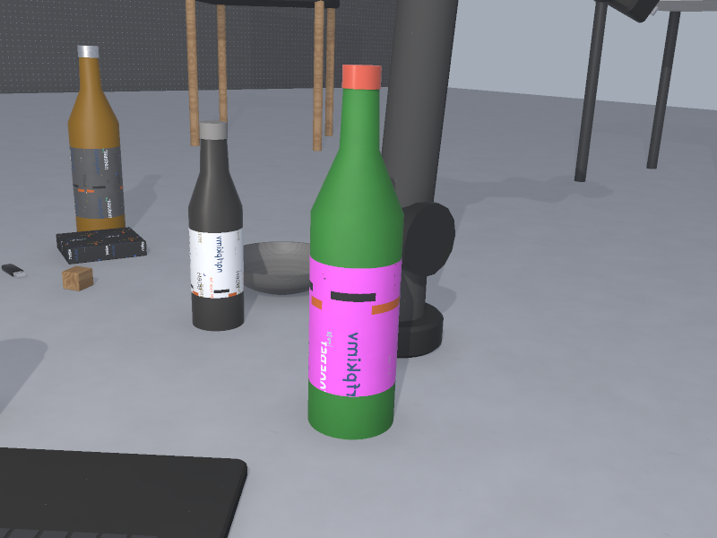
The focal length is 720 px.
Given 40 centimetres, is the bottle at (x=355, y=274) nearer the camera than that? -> No.
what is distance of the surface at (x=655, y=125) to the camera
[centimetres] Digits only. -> 205.6
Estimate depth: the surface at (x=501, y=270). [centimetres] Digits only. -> 108.5
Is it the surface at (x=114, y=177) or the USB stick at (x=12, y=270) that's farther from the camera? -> surface at (x=114, y=177)
